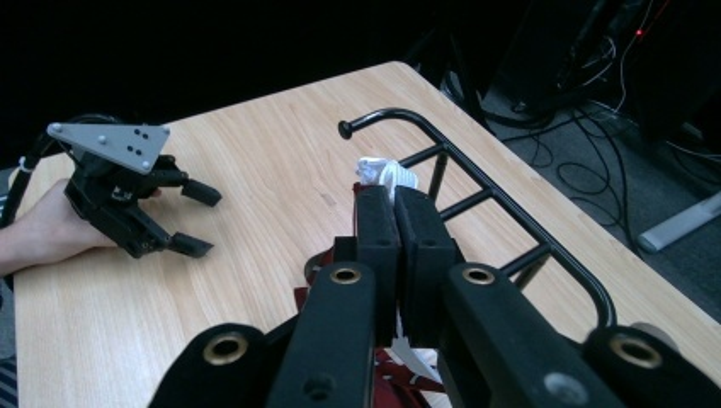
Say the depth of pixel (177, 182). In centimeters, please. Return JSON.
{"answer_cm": 39.6}
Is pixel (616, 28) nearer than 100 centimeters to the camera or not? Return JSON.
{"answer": false}
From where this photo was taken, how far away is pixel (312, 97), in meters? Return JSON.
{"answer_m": 0.579}
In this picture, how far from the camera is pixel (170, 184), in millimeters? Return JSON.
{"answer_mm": 394}
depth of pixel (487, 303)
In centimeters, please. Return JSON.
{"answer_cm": 6.4}
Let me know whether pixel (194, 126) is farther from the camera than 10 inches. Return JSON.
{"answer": true}
